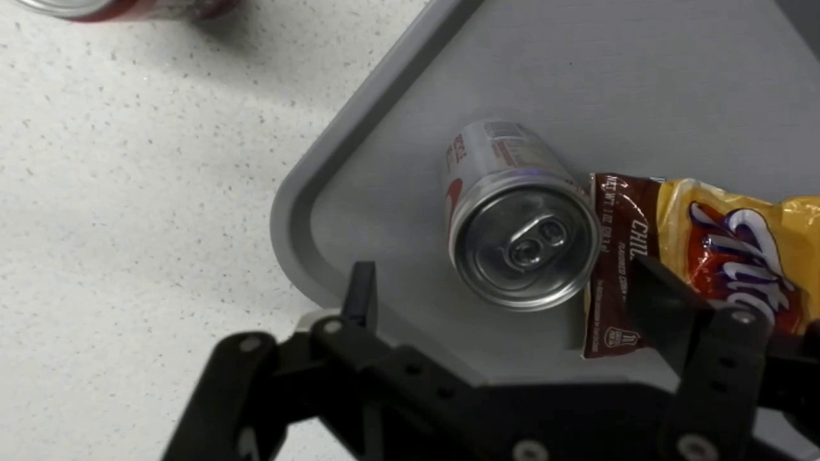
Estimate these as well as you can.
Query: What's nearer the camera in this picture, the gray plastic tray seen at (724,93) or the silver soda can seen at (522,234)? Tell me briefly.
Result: The closer one is the silver soda can.
